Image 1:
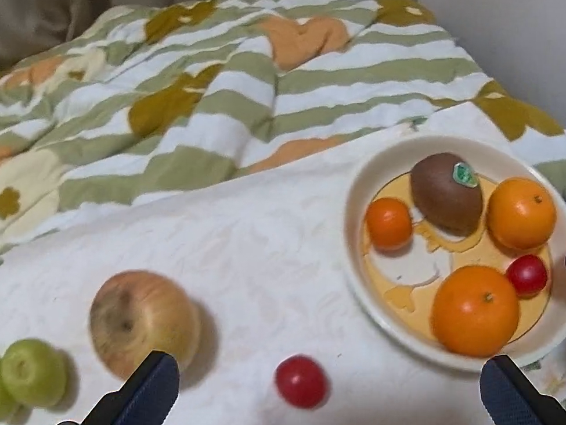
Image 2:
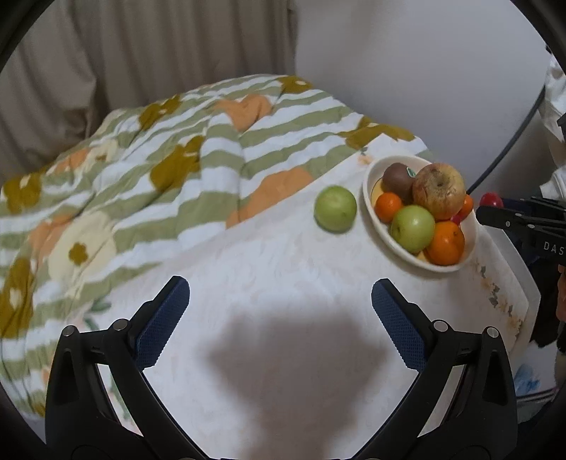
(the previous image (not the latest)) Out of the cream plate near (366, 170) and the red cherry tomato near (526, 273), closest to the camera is the red cherry tomato.
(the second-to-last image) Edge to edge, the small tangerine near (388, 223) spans 3.2 centimetres.
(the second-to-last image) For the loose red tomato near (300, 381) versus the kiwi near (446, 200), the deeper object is the kiwi.
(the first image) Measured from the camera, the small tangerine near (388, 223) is 23.7 centimetres away.
